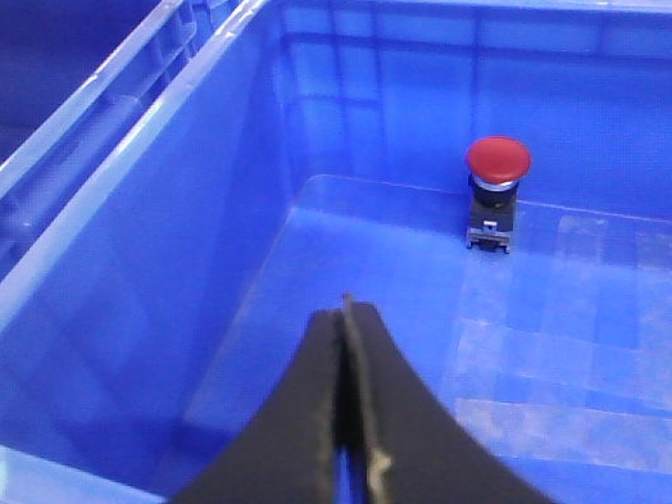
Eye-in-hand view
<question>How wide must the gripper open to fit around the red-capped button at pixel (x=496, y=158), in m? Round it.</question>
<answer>Looks like 0.04 meters.</answer>
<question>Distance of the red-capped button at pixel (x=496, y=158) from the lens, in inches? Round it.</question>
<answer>Somewhere near 14 inches.</answer>
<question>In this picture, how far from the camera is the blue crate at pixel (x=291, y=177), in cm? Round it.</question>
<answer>It's about 45 centimeters away.</answer>
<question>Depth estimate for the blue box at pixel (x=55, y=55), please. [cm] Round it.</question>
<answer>Looks like 48 centimeters.</answer>
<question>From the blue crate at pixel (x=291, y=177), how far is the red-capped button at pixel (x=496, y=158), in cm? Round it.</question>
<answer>I get 15 centimeters.</answer>
